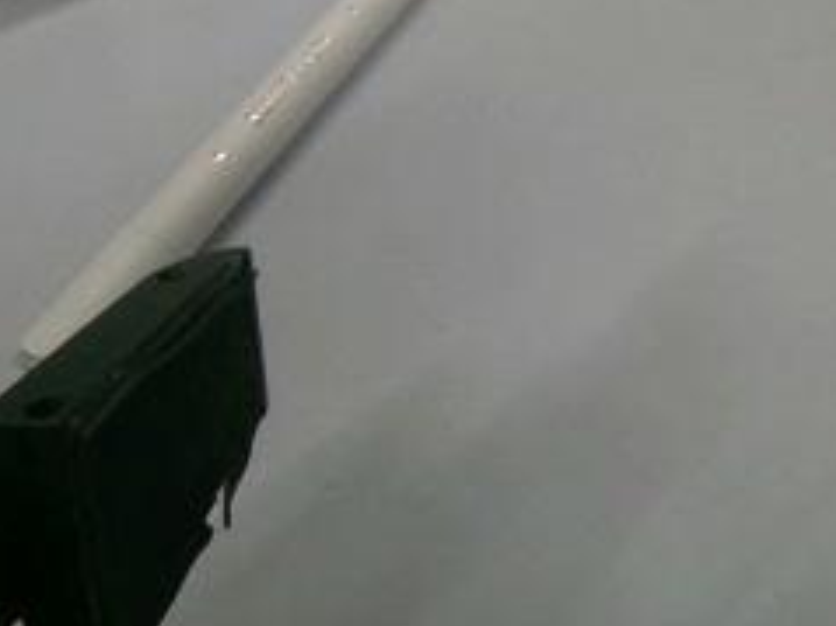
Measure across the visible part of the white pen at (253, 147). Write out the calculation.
Physical size ≈ 1.2 cm
Edge pixels: (225, 121), (269, 162)
Size in the image = √((269 − 225)² + (162 − 121)²) = 60 px
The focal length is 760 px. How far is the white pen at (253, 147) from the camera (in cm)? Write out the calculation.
Depth = focal length × physical size ÷ size in the image = 760 × 1.2 ÷ 60 = 15.2 cm
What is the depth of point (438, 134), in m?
0.17
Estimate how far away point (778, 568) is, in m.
0.12
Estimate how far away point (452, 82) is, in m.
0.17
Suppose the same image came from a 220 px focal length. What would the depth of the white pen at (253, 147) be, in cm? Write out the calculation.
Depth = focal length × physical size ÷ size in the image = 220 × 1.2 ÷ 60 = 4.4 cm
